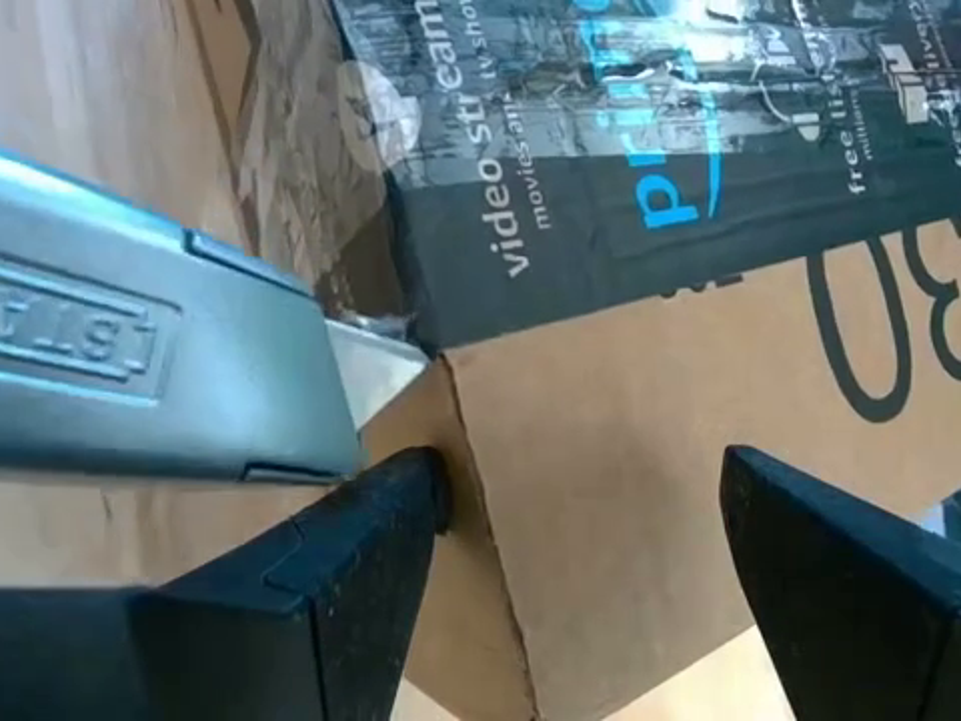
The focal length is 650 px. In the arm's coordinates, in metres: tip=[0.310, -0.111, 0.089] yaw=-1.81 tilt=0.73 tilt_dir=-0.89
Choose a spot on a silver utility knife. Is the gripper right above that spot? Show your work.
Silver utility knife: at (89, 347)
Spot straight below the gripper: (566, 479)
Error right in the picture ≈ -0.068 m
Error up in the picture ≈ 0.009 m
Picture right, in the arm's axes = (cos(yaw), sin(yaw)) = (cos(-1.81), sin(-1.81)) = (-0.237, -0.972)
Picture up, in the arm's axes = (-sin(yaw), cos(yaw)) = (0.972, -0.237)
Move = error right × picture right + error up × picture up = -0.068 × (-0.237, -0.972) + 0.009 × (0.972, -0.237) = (0.025, 0.064) m
New position = tip + move = (0.310, -0.111) + (0.025, 0.064) = (0.335, -0.047) m
Distance to move = √(0.025² + 0.064²) = 0.069 m
Lined up (within 0.02 m)? 0.069 ≥ 0.02, so no
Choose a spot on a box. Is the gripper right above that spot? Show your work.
Box: at (805, 273)
Spot straight below the gripper: (566, 479)
Error right in the picture ≈ 0.061 m
Error up in the picture ≈ 0.046 m
Picture right, in the arm's axes = (cos(yaw), sin(yaw)) = (cos(-1.81), sin(-1.81)) = (-0.237, -0.972)
Picture up, in the arm's axes = (-sin(yaw), cos(yaw)) = (0.972, -0.237)
Move = error right × picture right + error up × picture up = 0.061 × (-0.237, -0.972) + 0.046 × (0.972, -0.237) = (0.030, -0.070) m
New position = tip + move = (0.310, -0.111) + (0.030, -0.070) = (0.340, -0.181) m
Distance to move = √(0.030² + (-0.070)²) = 0.076 m
Lined up (within 0.02 m)? 0.076 ≥ 0.02, so no
